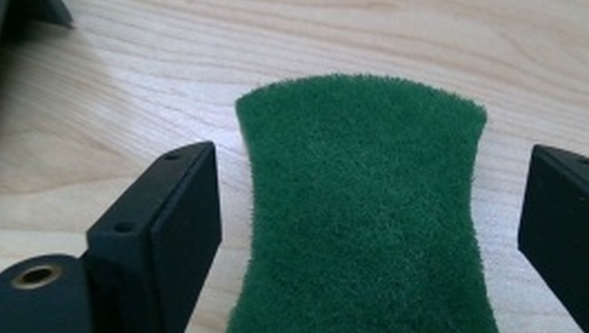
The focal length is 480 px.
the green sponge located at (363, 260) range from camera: 119 millimetres
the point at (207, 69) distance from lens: 183 millimetres
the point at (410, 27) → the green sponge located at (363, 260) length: 109 millimetres
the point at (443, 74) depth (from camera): 179 millimetres
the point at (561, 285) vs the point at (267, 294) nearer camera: the point at (561, 285)
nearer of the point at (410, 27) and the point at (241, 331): the point at (241, 331)
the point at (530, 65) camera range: 180 millimetres
